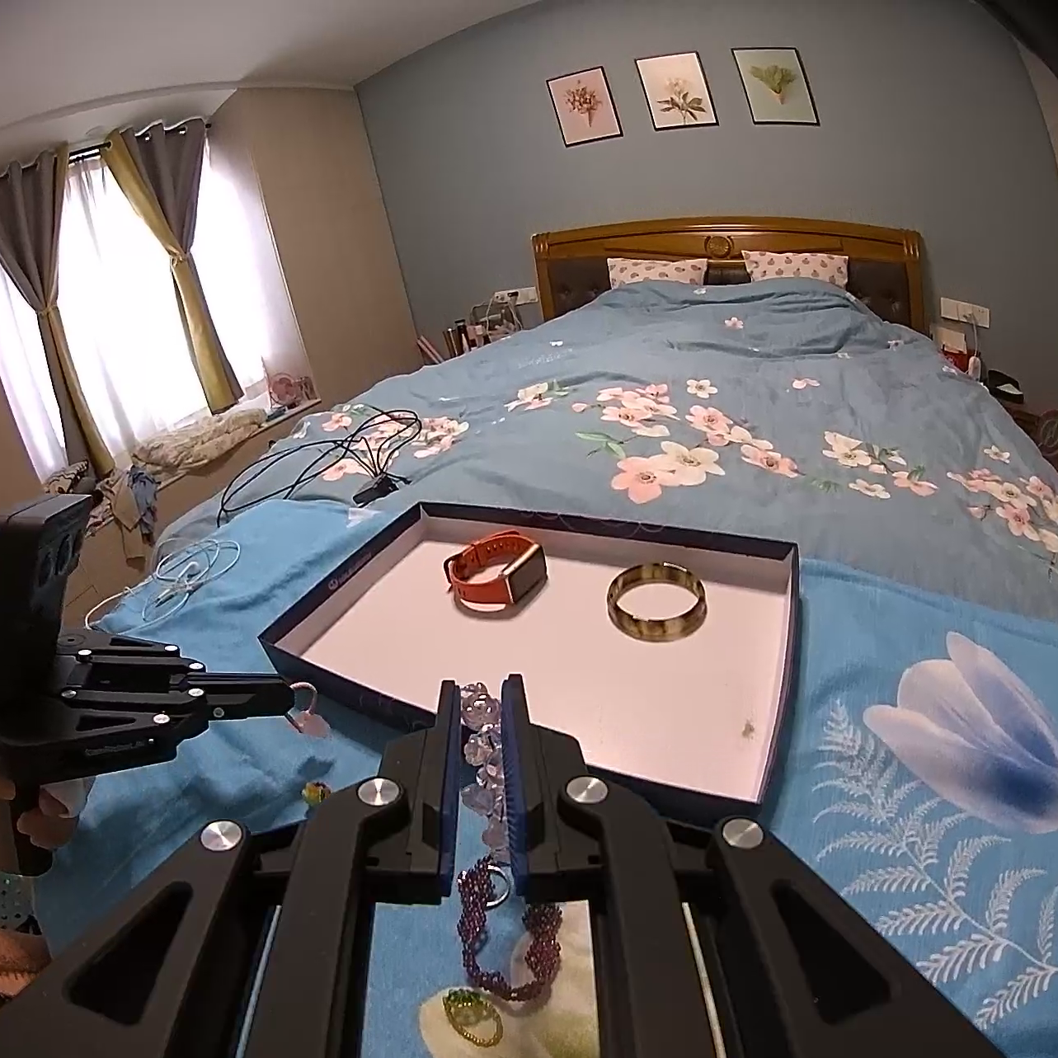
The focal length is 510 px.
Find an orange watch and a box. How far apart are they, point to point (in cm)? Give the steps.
Orange watch: at (526, 563), depth ≈ 33.0 cm
Box: at (682, 720), depth ≈ 22.8 cm
Gap in the image plane ≈ 10.4 cm
Depth gap = 33.0 − 22.8 = 10.2 cm
Distance = √(gap in the image plane² + depth gap²) = √(10.4² + 10.2²) = 14.6 cm
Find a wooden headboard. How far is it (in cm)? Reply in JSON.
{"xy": [563, 280], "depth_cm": 208.8}
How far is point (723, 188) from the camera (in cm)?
148.1
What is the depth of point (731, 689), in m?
0.234
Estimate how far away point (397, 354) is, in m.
2.804
